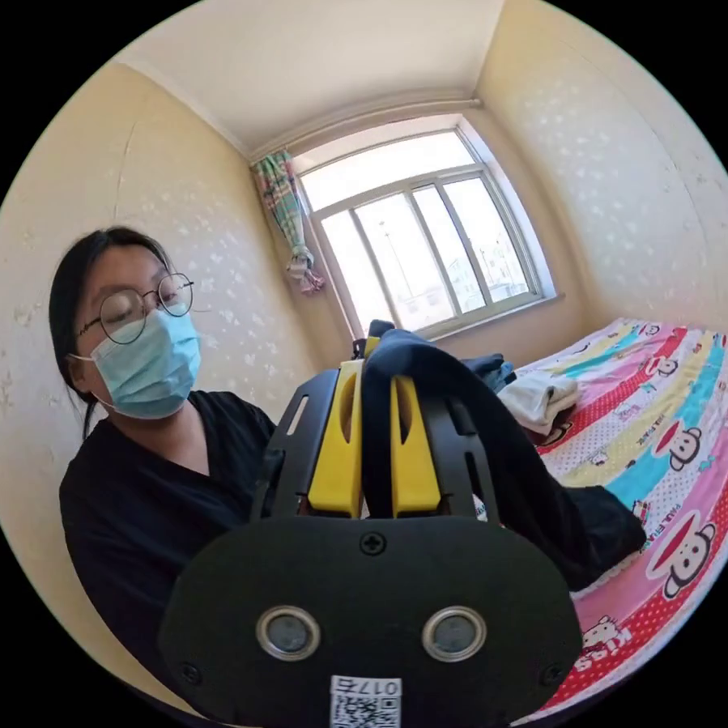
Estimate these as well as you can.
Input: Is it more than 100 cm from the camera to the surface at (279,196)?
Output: yes
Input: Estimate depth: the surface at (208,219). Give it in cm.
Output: Close to 96.0 cm.
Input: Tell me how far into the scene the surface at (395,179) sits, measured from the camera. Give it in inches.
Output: Close to 70.7 in.
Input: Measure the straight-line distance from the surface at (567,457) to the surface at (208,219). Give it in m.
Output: Close to 1.943 m.
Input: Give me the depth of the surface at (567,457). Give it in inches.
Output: The camera is 20.0 in from the surface at (567,457).
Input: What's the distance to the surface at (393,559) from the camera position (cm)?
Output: The surface at (393,559) sits about 4.0 cm away.
